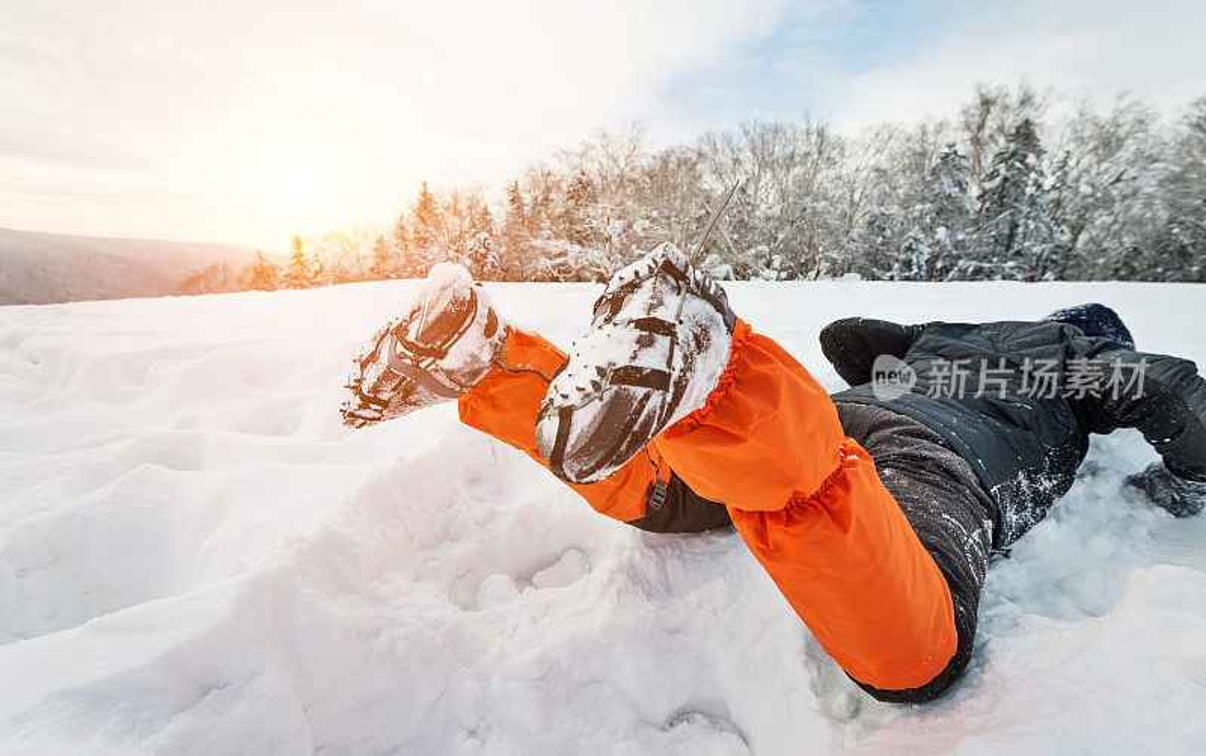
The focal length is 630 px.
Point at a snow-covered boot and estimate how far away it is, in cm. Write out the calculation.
Location: (636, 365)
Edges: (558, 474), (703, 275)
Apparent size = sqrt((703 - 558)^2 + (474 - 275)^2) = 246 px
Real size: about 27.0 cm
Depth = focal length * real size / apparent size = 630 * 27.0 / 246 = 69.1 cm
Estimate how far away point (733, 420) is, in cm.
70.9
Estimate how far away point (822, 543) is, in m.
0.74
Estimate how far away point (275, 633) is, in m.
0.84
